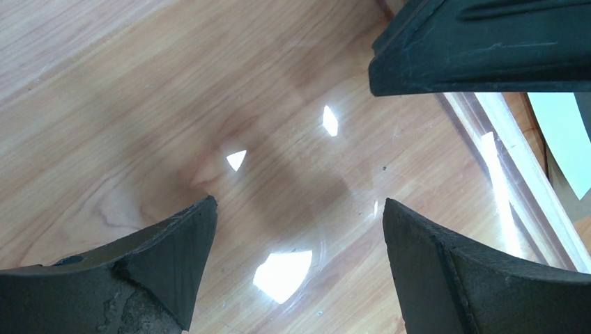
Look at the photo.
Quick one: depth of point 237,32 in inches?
5.7 inches

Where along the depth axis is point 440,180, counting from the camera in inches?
7.4 inches

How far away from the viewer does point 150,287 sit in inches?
3.3 inches

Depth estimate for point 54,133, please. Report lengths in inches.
5.2 inches

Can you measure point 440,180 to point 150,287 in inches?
6.6 inches

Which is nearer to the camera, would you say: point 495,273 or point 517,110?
point 495,273

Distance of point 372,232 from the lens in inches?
7.1 inches

